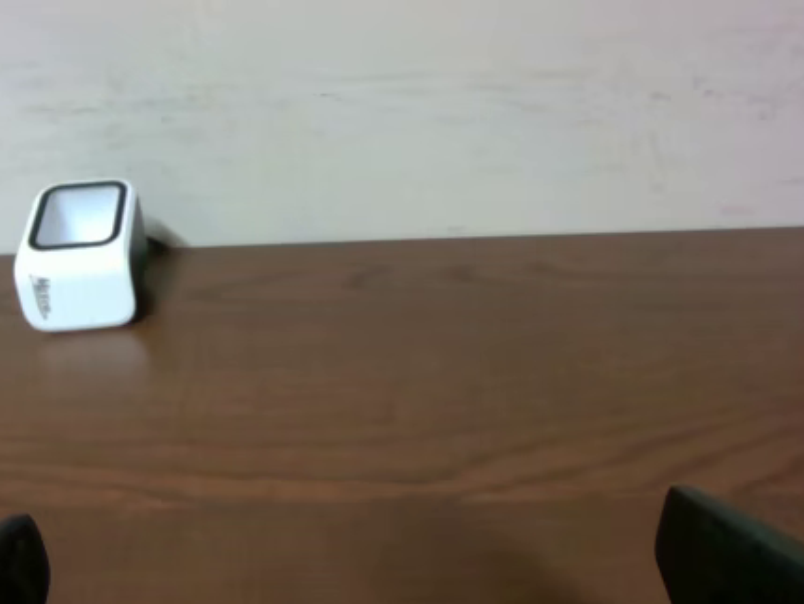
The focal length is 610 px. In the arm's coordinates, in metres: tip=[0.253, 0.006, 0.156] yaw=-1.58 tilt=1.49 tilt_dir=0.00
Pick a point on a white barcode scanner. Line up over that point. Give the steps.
White barcode scanner: pixel (81, 252)
Spot straight below the gripper: below the picture
Gap right in the picture ≈ -0.200 m
Gap up in the picture ≈ 0.365 m
Picture right, in the arm's axes = (cos(yaw), sin(yaw)) = (cos(-1.58), sin(-1.58)) = (-0.009, -1.000)
Picture up, in the arm's axes = (-sin(yaw), cos(yaw)) = (1.000, -0.009)
Move = gap right × picture right + gap up × picture up = -0.200 × (-0.009, -1.000) + 0.365 × (1.000, -0.009) = (0.367, 0.197) m
New position = tip + move = (0.253, 0.006) + (0.367, 0.197) = (0.620, 0.203) m
Length of the move = √(0.367² + 0.197²) = 0.417 m
Already lined up (within 0.02 m)? 0.417 ≥ 0.02, so no
